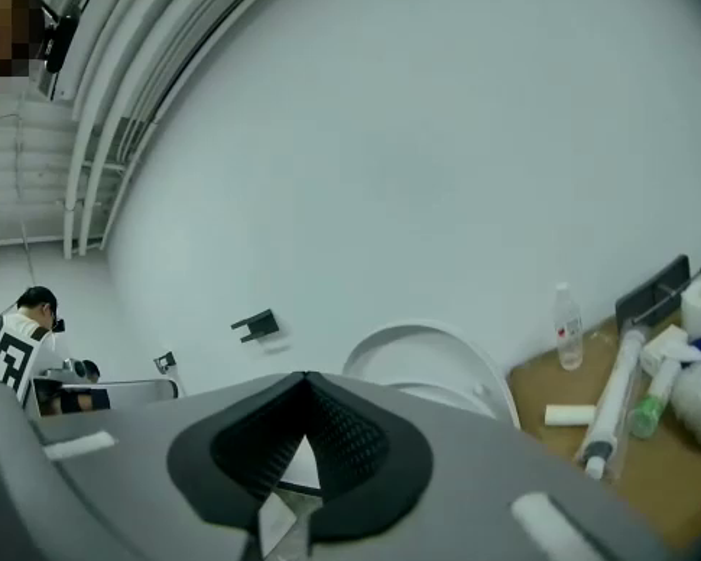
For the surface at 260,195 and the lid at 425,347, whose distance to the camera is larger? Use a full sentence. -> In terms of distance to the camera, between the surface at 260,195 and the lid at 425,347 the larger belongs to the surface at 260,195.
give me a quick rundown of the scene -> A wide-angle view past a grey gripper with black jaws, facing a big plain wall with pipes running along the ceiling. A brown surface on the right holds assorted items, including a white tube in clear wrap. On the left, a person in a dark cap and a white top with black markings is busy with something.
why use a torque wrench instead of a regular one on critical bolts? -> It lets you tighten to a set torque, so the bolt is neither too loose nor overstressed.
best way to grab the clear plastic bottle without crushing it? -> Close the jaws gently around the middle of its body and lift it straight up, since thin plastic dents easily.
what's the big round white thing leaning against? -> The white wall
